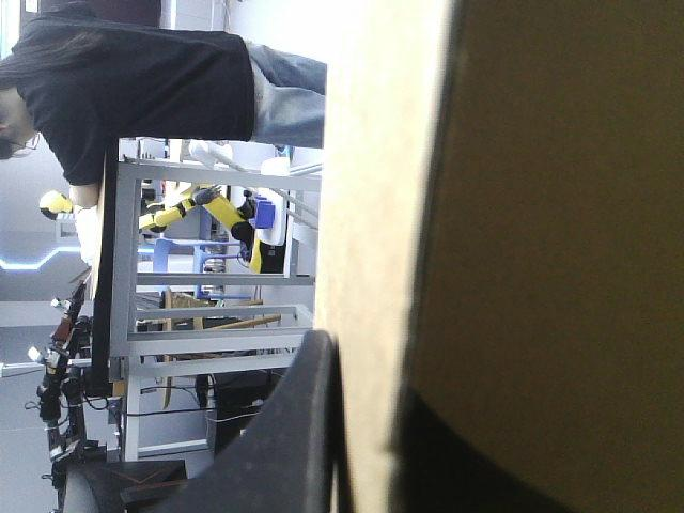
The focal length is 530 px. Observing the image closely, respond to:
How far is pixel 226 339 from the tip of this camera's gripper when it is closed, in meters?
1.579

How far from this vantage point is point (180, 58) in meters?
1.074

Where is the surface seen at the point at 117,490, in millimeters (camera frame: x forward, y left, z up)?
(1363, 563, -664)

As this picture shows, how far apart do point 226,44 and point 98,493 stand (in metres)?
1.140

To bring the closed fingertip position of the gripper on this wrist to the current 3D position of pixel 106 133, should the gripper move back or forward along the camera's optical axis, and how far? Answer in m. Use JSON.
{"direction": "forward", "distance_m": 0.932}

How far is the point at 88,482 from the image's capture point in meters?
1.374

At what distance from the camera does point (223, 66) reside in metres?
1.117

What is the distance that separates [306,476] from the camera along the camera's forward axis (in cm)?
6.5

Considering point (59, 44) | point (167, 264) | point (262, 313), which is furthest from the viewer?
point (167, 264)

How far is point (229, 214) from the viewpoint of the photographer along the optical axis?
2932 mm

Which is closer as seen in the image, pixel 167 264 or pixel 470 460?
pixel 470 460

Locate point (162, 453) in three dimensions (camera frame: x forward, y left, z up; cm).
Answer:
(190.4, 62.4, -79.9)

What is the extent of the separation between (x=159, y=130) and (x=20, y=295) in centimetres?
291.1

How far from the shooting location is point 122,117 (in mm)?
1048

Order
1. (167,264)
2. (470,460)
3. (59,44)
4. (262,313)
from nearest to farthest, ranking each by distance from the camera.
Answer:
(470,460) < (59,44) < (262,313) < (167,264)

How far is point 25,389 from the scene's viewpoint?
2711 mm

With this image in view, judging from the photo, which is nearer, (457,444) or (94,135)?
(457,444)

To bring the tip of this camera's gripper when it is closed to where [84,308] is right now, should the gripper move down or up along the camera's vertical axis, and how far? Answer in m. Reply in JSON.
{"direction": "down", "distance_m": 0.189}

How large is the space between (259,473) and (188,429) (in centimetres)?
211.4

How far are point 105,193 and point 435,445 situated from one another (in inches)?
44.94

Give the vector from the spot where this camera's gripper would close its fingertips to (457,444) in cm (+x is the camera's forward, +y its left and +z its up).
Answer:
(-4.8, -1.5, 0.3)

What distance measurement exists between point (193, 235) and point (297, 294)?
4.048ft

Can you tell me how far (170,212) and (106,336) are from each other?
1526mm

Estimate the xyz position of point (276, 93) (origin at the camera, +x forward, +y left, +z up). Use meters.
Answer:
(1.178, 0.137, 0.305)

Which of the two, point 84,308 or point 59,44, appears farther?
point 84,308

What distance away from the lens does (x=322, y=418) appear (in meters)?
0.081

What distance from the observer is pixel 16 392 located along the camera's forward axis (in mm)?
2693
